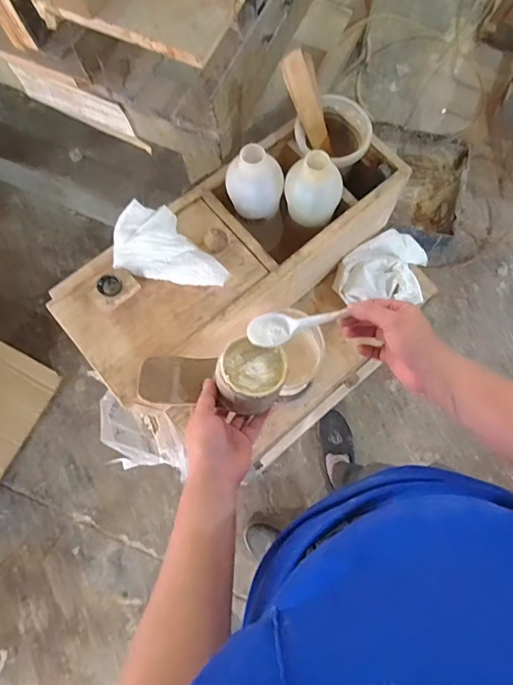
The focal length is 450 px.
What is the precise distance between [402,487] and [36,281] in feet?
4.39

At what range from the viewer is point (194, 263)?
1.963ft

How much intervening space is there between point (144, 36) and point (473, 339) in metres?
1.20

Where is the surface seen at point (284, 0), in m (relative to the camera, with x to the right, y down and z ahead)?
(0.045, -0.543, 0.647)

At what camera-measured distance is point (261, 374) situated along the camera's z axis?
1.735 ft

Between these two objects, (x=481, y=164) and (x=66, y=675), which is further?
(x=481, y=164)

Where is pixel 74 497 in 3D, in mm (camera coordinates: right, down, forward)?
(-487, 409, 1317)

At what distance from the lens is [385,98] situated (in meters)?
1.48

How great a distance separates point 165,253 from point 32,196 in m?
1.07

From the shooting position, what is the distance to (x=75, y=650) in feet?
4.04

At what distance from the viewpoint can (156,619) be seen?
373 millimetres

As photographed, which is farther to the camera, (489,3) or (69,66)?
(489,3)

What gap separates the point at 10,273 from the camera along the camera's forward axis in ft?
4.71

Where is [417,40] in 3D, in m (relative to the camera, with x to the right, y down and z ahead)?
(0.603, -1.133, 1.507)

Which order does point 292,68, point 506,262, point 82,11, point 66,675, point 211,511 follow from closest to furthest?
point 211,511
point 82,11
point 292,68
point 66,675
point 506,262

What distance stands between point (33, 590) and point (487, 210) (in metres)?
1.72

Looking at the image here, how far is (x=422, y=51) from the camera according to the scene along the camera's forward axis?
4.903ft

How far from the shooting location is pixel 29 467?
1313 mm

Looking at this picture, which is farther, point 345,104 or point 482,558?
point 345,104

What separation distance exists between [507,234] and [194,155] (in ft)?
3.75

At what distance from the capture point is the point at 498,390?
388 mm

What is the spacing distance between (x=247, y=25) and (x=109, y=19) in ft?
0.68

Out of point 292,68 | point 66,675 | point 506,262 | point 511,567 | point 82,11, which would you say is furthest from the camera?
point 506,262
